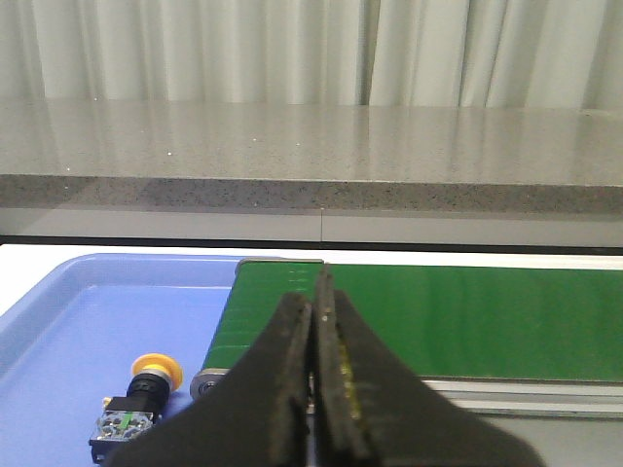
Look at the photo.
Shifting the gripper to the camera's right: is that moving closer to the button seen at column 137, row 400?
no

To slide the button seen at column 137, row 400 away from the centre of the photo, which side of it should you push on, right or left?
right

